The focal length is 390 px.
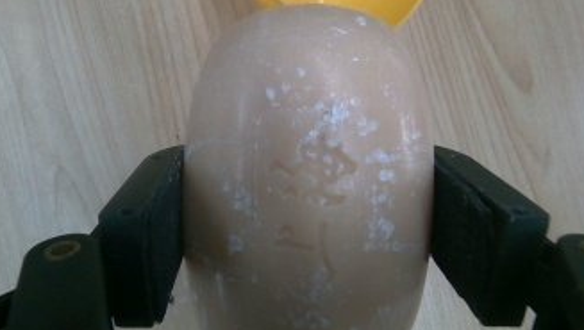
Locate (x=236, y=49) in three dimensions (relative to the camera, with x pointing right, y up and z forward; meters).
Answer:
(-0.012, 0.024, 0.079)

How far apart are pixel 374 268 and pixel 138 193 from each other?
0.156 feet

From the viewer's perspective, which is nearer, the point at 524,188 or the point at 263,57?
the point at 263,57

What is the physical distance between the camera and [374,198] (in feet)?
0.25

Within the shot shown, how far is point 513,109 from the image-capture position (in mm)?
189

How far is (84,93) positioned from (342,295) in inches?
6.04

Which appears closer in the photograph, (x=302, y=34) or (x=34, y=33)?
(x=302, y=34)

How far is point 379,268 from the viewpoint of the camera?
7.8cm

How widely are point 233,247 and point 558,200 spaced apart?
181 mm

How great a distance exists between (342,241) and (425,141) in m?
0.03

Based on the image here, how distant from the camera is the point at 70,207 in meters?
0.17

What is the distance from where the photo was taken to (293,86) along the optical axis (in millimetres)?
74

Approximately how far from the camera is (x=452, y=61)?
0.19m

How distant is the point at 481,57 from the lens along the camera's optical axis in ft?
0.61

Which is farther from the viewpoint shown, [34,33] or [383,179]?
[34,33]

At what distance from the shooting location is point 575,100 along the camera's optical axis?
0.19 meters

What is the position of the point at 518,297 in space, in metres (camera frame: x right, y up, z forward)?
(0.041, -0.024, 0.073)

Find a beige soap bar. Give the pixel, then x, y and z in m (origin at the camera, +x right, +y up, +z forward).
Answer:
(306, 188), at (0.003, -0.004, 0.074)
